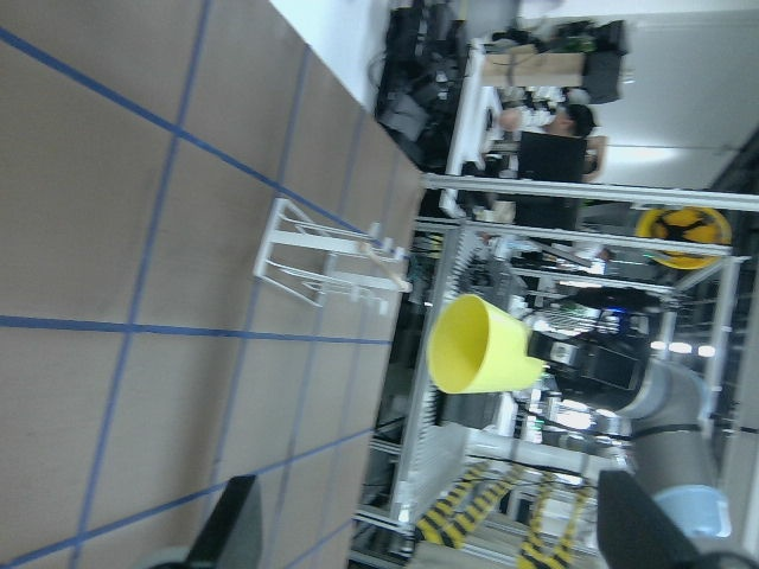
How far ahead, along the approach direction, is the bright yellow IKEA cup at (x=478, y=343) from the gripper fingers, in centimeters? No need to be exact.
37

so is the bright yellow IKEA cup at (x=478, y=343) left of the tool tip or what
No

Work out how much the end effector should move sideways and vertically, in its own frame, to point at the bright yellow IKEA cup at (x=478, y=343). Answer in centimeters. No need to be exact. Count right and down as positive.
8, 4

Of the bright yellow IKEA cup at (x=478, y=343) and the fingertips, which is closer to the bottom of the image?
The fingertips

